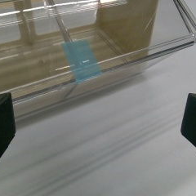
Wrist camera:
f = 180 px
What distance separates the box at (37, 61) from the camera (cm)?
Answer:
24.4
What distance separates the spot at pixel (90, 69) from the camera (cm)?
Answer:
12.3
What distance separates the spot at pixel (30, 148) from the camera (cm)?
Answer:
17.4
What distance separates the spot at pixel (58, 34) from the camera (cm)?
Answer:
28.1
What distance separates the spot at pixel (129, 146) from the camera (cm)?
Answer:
18.7
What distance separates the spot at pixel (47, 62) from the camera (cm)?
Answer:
24.5
